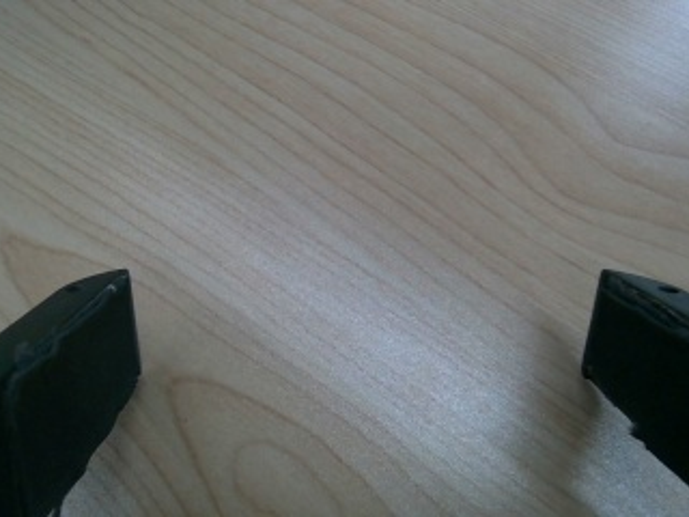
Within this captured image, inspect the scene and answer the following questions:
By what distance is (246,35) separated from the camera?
0.468ft

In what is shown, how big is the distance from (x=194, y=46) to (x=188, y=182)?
0.050 meters

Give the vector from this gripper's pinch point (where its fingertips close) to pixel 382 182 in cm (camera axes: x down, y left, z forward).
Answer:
(-2.6, -0.7, 0.9)

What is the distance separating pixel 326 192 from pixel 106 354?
0.216 feet

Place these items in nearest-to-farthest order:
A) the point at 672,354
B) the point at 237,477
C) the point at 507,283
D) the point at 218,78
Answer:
1. the point at 672,354
2. the point at 237,477
3. the point at 507,283
4. the point at 218,78

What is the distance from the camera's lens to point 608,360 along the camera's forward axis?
0.263ft

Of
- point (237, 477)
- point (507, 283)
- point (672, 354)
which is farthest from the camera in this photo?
point (507, 283)

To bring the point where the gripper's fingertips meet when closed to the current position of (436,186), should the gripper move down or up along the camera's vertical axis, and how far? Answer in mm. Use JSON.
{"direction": "up", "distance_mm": 25}

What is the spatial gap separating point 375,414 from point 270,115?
0.275ft

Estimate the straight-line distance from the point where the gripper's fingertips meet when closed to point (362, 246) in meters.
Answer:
0.010

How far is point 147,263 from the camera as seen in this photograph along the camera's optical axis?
109 mm

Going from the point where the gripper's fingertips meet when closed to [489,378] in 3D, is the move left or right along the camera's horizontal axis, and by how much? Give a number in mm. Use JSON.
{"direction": "right", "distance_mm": 29}

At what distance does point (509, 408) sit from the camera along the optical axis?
0.099 m

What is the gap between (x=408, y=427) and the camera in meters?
0.097

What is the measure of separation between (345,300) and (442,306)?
0.022 meters

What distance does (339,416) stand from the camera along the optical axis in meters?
0.097

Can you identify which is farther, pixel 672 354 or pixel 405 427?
pixel 405 427

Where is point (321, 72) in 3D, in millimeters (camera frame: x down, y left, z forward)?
(-55, 7, 137)

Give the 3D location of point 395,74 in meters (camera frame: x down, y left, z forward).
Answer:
(-0.054, -0.015, 0.138)

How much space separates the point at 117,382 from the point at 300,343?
0.127ft

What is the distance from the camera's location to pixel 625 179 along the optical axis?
0.125 meters

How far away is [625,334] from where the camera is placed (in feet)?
0.245

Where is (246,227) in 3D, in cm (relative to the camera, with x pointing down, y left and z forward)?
(-0.8, 2.4, 11.5)

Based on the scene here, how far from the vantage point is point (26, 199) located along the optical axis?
4.54 inches

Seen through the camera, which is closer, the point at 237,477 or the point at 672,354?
the point at 672,354

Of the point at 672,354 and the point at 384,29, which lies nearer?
the point at 672,354

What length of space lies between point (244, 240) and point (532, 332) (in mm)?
70
